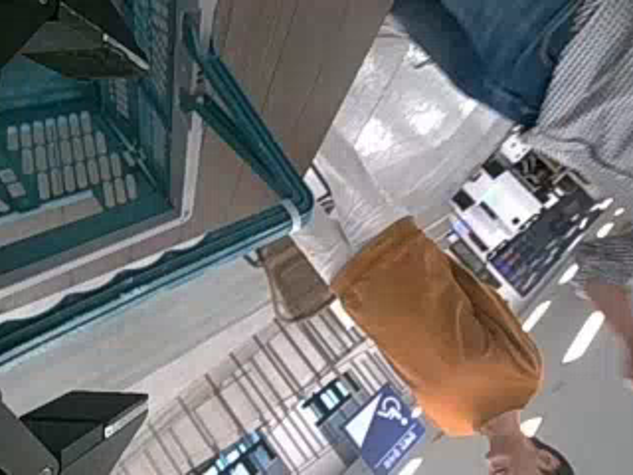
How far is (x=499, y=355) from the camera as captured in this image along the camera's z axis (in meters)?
1.19

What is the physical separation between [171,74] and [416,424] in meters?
4.01

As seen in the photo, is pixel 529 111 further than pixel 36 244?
Yes

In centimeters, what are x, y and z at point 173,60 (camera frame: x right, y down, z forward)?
(-8.5, -10.7, 26.8)

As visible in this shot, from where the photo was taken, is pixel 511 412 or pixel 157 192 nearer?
pixel 157 192

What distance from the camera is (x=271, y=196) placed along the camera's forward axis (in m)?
0.84

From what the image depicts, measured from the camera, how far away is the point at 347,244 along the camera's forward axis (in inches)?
52.72

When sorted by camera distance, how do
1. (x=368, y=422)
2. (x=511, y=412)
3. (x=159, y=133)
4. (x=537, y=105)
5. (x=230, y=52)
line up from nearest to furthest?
(x=159, y=133) → (x=230, y=52) → (x=537, y=105) → (x=511, y=412) → (x=368, y=422)

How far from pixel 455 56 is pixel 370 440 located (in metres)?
3.37

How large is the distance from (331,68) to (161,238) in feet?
1.20

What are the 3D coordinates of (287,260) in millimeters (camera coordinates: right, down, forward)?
(-126, 105, 1987)

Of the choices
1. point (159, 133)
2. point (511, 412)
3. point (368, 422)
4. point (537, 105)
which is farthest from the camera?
point (368, 422)

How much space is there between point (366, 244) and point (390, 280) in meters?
0.13

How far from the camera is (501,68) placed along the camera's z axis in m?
0.81

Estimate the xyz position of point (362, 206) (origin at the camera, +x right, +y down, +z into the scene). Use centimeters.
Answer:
(14.5, -9.4, 131.8)

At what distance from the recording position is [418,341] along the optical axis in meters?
1.23

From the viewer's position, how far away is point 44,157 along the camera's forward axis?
368 mm

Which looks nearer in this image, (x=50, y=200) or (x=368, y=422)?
(x=50, y=200)

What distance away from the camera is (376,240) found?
131.2 centimetres

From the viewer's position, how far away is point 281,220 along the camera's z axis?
0.708 feet

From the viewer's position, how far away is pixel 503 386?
1177mm

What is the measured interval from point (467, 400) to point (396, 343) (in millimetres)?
261

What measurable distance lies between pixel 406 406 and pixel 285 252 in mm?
2532
